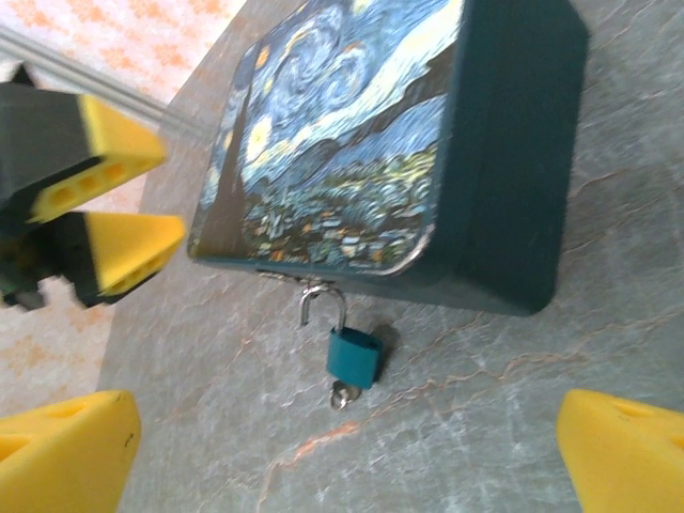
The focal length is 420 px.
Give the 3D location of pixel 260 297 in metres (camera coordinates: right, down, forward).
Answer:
(-0.064, 0.033, 0.309)

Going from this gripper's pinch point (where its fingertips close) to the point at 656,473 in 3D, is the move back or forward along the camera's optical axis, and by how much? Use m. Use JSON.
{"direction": "back", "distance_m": 0.028}

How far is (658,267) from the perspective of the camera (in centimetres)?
12.6

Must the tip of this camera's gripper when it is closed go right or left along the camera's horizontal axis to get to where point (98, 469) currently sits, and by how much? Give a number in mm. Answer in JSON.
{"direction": "left", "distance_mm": 49}

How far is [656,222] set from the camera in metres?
0.129

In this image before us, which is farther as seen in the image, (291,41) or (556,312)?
(291,41)

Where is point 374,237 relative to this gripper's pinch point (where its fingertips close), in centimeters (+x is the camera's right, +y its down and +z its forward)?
(0.7, -3.9, 2.2)

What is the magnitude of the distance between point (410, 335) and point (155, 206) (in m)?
0.550

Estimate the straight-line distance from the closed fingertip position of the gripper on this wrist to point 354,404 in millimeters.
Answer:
121

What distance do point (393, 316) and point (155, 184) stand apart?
0.587 meters

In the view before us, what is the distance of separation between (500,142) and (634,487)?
3.50 inches

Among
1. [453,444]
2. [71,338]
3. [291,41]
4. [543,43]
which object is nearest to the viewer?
[543,43]

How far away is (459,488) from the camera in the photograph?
155 mm

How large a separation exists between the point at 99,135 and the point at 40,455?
15.0cm

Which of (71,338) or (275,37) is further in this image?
(71,338)

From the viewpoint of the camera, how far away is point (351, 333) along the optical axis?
0.652 ft

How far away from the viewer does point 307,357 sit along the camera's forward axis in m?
0.246

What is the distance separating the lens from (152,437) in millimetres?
395

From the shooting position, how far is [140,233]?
268 millimetres

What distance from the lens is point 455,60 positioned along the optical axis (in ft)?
0.358

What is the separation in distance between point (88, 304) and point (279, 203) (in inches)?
6.59

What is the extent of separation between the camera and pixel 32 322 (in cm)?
62.2

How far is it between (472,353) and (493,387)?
0.015 m

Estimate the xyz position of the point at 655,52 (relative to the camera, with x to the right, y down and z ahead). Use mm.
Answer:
(107, -69, 143)

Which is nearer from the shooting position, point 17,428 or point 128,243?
point 17,428

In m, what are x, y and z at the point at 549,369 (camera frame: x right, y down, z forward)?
(0.070, 0.040, 0.142)

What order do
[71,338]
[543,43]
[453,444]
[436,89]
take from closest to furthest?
[436,89] < [543,43] < [453,444] < [71,338]
